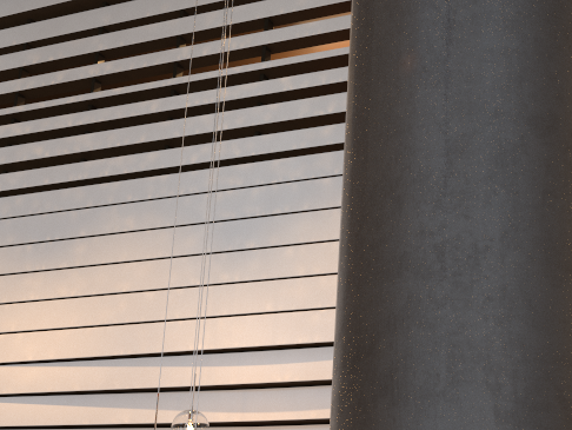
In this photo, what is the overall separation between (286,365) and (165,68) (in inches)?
84.4

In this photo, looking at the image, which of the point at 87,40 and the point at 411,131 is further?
the point at 87,40

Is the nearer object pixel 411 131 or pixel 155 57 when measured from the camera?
pixel 411 131

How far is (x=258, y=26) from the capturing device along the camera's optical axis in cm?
626

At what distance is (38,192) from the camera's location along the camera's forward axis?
6.37 m

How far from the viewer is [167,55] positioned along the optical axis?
6379 mm

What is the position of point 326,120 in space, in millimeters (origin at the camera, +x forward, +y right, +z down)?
(5707, 224, -505)

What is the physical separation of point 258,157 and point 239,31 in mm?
948

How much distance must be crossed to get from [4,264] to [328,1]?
2436mm

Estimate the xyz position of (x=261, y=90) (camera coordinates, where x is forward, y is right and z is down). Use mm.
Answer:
(5877, -127, -682)

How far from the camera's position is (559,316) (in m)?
1.03

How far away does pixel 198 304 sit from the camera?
5.09m

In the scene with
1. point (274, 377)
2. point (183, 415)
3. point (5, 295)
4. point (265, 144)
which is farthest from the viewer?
point (5, 295)

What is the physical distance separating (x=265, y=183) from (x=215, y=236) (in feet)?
1.28

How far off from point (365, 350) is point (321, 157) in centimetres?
446

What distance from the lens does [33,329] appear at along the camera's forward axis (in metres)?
6.02

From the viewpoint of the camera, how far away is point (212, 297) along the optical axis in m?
5.54

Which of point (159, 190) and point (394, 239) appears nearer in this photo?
point (394, 239)

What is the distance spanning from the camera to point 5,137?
6.66 metres

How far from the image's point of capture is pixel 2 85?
22.8 feet

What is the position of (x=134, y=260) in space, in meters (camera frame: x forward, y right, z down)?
(5.88, -0.84, 0.26)

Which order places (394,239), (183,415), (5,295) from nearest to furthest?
(394,239)
(183,415)
(5,295)

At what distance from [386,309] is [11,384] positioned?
522cm
